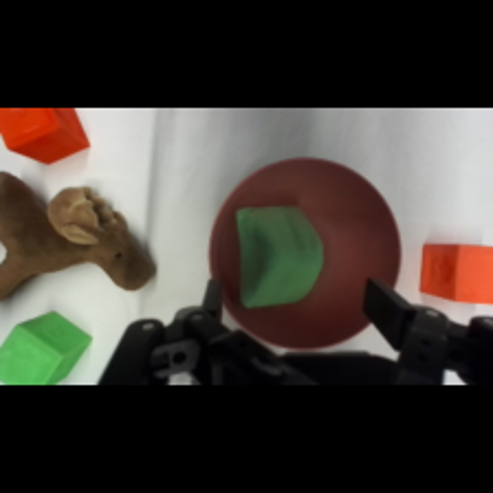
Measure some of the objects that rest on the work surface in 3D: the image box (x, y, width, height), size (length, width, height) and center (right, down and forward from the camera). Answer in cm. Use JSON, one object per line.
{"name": "red bowl", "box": [209, 158, 192, 192], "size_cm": [17.5, 17.1, 6.0], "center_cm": [5.2, 0.8, 27.6]}

